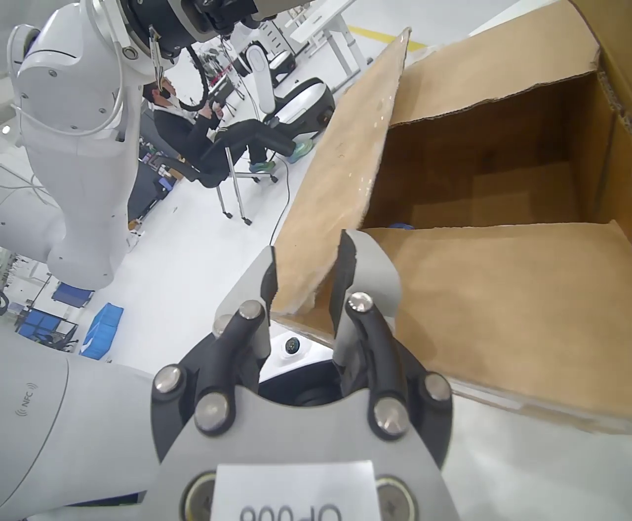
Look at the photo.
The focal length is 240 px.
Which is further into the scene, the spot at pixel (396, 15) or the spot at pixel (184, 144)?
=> the spot at pixel (396, 15)
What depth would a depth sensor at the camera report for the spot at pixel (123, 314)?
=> 9.1 ft
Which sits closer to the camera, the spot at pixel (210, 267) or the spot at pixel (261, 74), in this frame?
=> the spot at pixel (261, 74)
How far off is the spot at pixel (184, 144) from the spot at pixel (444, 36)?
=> 6.8 ft
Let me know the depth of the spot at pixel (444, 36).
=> 5.3 ft
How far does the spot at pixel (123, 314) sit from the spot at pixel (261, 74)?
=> 9.8 ft
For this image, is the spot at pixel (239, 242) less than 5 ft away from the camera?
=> no
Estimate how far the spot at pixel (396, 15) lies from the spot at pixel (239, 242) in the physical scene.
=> 9.7 ft
